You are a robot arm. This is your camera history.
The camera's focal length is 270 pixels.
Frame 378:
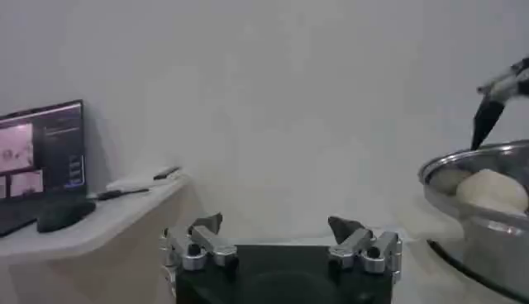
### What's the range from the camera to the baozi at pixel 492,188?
35.9 cm.

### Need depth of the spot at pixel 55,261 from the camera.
81.6 cm.

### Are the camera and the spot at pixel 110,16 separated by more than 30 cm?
Yes.

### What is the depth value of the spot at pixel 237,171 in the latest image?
69.9 cm.

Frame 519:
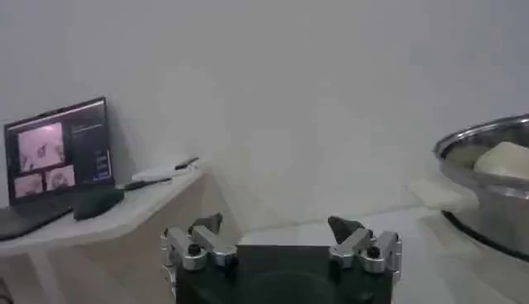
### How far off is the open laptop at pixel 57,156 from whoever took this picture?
77.6 cm.

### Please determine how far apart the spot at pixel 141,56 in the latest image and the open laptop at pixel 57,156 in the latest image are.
37.8 cm.

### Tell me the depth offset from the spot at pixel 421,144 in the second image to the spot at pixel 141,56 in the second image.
9.7 cm.

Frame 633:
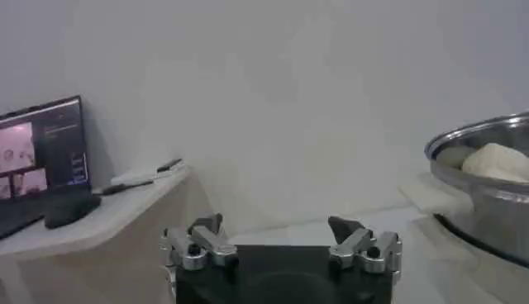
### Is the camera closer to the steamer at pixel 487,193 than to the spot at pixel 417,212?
Yes.

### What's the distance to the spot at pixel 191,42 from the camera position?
66.4 cm.

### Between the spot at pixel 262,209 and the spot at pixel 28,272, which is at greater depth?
The spot at pixel 28,272.

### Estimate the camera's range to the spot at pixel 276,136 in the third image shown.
67.5 cm.

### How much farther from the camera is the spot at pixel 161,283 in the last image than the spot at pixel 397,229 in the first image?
13.9 cm.

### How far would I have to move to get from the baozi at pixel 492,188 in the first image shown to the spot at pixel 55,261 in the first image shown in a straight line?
107.7 cm.

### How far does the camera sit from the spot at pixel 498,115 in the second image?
59.1 cm.

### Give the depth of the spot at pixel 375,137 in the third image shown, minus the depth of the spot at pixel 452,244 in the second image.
34.2 cm.

